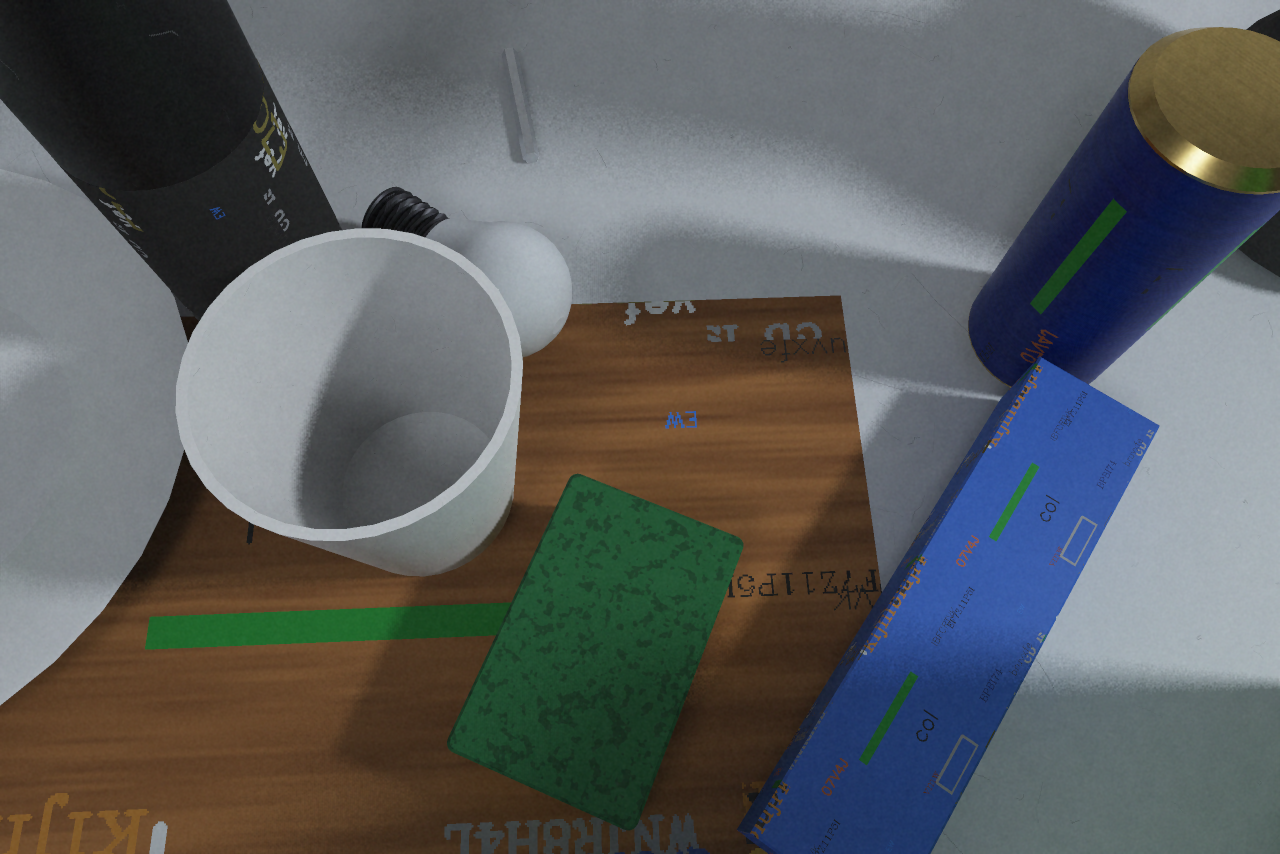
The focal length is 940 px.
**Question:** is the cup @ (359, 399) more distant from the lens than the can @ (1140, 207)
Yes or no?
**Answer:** yes

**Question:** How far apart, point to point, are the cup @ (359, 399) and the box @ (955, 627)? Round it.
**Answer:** 8 inches

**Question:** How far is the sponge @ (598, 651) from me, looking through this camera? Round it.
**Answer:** 11 inches

